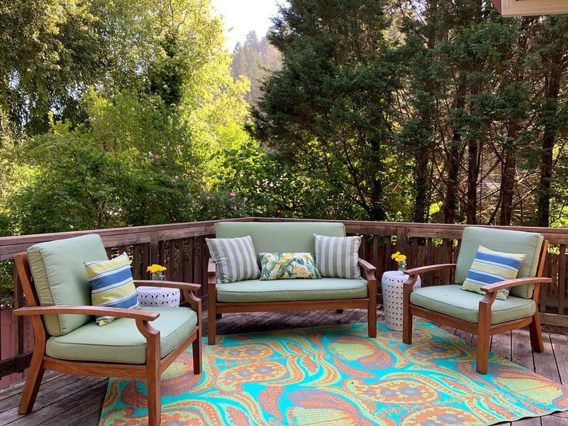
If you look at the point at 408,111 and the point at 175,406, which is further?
the point at 408,111

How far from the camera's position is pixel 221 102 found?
14.2 meters

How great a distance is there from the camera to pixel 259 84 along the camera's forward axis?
7.85 metres

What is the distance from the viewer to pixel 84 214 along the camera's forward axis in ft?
18.1

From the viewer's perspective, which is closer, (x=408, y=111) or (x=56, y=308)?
(x=56, y=308)

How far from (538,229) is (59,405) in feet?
11.8

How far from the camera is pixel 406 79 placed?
5.81 m

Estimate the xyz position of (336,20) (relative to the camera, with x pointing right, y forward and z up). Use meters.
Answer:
(0.79, 6.36, 2.91)

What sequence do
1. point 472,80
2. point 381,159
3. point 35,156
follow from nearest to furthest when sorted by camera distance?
point 472,80 < point 381,159 < point 35,156

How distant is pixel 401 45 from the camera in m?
6.02

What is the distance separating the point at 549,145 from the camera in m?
4.83

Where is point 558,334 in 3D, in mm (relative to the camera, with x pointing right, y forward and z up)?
(2261, 3465, -996)

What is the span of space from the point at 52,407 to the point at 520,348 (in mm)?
3111

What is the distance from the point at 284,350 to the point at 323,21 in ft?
17.9

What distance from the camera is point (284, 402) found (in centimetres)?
231

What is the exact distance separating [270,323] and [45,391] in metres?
1.83

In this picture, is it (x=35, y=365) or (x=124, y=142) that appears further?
(x=124, y=142)

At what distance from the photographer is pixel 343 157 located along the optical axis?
6.22m

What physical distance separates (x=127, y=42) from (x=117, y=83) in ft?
3.73

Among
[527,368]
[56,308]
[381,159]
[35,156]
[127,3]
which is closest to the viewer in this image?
[56,308]

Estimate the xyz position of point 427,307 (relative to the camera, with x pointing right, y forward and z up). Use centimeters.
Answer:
(103, 302, -68)

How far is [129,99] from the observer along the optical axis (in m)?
7.88

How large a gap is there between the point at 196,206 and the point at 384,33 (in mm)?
3997
